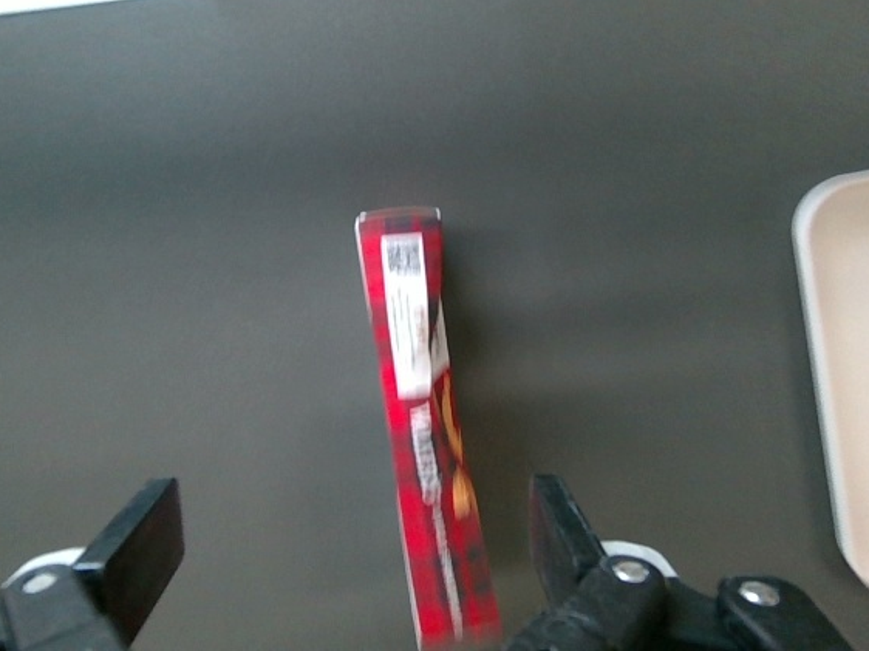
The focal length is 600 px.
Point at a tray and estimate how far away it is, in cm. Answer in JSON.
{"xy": [843, 373], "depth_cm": 38.0}
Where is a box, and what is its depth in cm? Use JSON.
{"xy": [422, 421], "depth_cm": 28.2}
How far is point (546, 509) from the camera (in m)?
0.128
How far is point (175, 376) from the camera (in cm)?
39.1
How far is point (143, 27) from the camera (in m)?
0.387
